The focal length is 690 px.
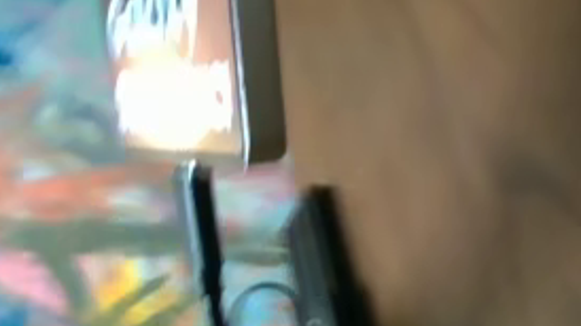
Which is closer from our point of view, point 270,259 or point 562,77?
point 562,77

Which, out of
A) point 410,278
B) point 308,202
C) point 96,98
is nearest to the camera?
point 410,278

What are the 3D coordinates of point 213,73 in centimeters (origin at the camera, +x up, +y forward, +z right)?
(1.6, 12.8, -1.3)

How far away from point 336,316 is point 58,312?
0.88m

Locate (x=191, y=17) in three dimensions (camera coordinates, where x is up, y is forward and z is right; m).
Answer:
(0.026, 0.133, -0.017)

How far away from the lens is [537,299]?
323 mm

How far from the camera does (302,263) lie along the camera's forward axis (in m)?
0.54

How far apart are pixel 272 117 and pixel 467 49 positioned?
32.3 centimetres

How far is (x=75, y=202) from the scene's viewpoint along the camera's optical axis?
1.05m

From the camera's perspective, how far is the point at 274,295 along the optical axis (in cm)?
129.4

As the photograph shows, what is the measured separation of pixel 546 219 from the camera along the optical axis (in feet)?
1.07

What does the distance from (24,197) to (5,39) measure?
265 mm

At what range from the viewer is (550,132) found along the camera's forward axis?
33.4 centimetres

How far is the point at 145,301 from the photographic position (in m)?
1.25

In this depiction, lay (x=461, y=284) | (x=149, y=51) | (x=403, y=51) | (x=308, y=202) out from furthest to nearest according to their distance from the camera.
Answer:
(x=308, y=202) → (x=403, y=51) → (x=461, y=284) → (x=149, y=51)

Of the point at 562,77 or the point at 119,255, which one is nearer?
the point at 562,77

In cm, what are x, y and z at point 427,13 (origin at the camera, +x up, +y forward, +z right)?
(10.3, 47.0, 9.5)

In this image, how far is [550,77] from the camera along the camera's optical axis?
34.1cm

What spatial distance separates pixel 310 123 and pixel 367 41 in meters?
0.11

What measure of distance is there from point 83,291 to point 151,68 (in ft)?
3.68

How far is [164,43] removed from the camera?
0.15m

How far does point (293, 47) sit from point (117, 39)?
535 mm
